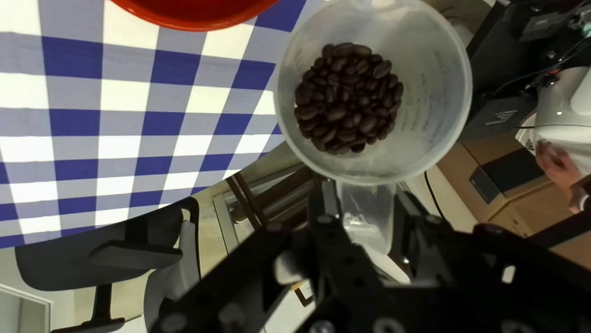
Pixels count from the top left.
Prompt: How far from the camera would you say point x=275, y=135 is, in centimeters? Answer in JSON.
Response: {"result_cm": 47.9}

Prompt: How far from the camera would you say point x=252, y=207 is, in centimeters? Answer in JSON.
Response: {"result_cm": 117.0}

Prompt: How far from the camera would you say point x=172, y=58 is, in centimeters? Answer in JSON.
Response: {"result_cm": 32.4}

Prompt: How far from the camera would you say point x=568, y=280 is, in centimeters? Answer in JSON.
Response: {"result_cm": 9.7}

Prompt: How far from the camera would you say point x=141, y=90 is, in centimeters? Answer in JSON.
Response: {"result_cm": 34.0}

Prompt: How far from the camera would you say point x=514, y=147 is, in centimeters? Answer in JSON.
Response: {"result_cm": 160.0}

